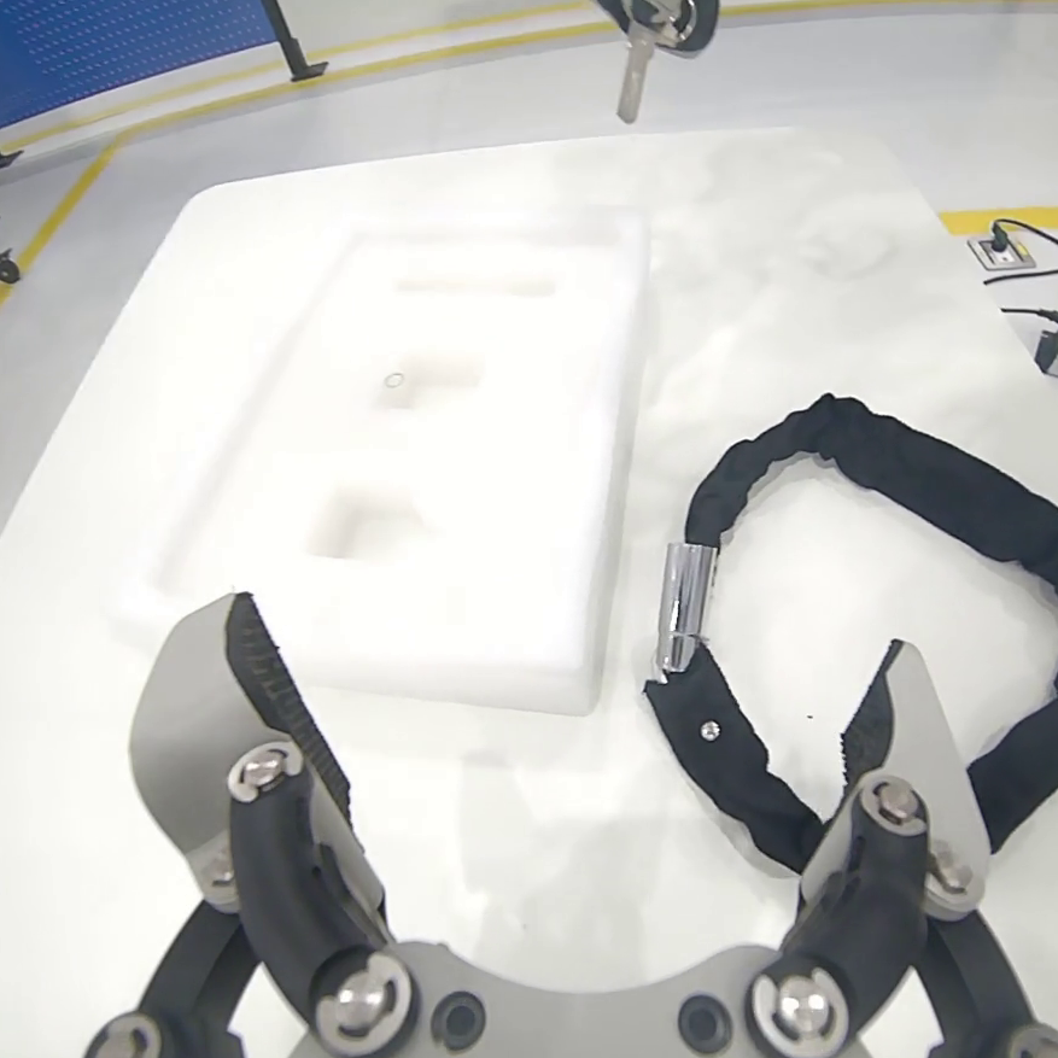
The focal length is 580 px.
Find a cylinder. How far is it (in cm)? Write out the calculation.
Position in the image: (689, 600)
Edges: (674, 673), (694, 544)
Span in pixels = √((694 − 674)² + (673 − 544)²) = 131 px
Physical span ≈ 5.1 cm
Depth = focal length × physical span / span in pixels = 580 × 5.1 / 131 = 22.6 cm
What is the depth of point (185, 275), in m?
0.420
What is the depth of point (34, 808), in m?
0.232
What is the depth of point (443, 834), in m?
0.217
